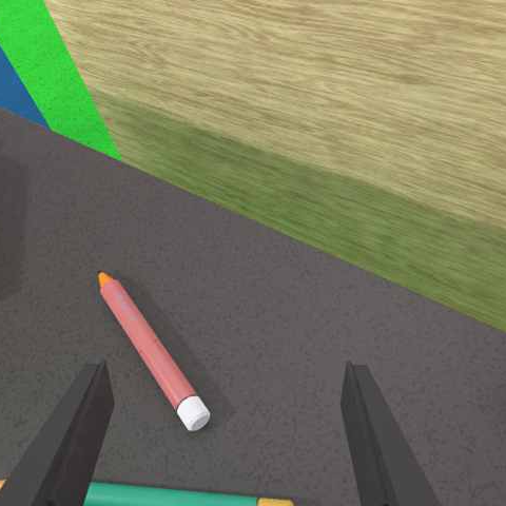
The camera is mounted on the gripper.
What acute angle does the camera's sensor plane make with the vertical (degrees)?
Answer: 51
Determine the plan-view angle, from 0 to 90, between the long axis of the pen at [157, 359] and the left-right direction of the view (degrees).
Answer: 53
